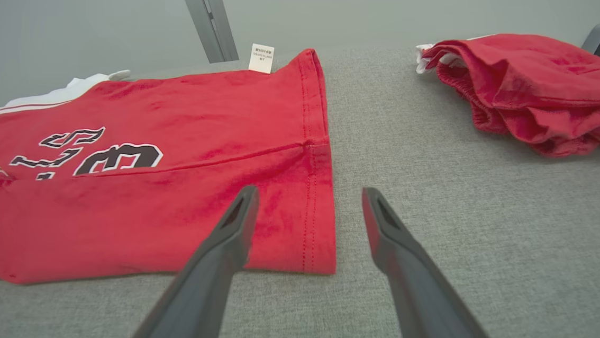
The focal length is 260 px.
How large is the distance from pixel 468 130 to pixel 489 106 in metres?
0.04

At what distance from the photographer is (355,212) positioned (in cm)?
17.3

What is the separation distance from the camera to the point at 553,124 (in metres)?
0.16

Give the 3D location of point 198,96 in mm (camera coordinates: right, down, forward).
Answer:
(-111, -79, 285)

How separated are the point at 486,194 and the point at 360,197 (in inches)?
3.30

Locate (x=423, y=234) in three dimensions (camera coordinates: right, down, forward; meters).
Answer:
(0.075, 0.040, 0.160)

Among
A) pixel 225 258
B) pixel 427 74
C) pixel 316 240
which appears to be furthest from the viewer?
pixel 427 74

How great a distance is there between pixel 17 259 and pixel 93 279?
64 millimetres

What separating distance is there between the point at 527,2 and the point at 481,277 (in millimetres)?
776

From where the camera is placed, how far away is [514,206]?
0.17 metres

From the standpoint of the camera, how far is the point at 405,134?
21.6cm

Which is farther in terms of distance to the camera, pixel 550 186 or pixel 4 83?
pixel 4 83

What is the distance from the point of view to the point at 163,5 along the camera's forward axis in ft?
1.83

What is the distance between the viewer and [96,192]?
0.625 feet

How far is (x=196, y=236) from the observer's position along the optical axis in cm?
16.5

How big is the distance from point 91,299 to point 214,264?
0.14 m

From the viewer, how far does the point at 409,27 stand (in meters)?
0.62

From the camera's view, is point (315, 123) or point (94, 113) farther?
point (94, 113)

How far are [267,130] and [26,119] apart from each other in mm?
303

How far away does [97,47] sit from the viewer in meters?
0.61

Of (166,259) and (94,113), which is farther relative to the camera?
(94,113)

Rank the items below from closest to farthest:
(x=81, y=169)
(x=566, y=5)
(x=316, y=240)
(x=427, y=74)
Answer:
(x=316, y=240), (x=81, y=169), (x=427, y=74), (x=566, y=5)

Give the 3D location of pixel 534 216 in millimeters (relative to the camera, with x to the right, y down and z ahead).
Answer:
(147, 30, 160)
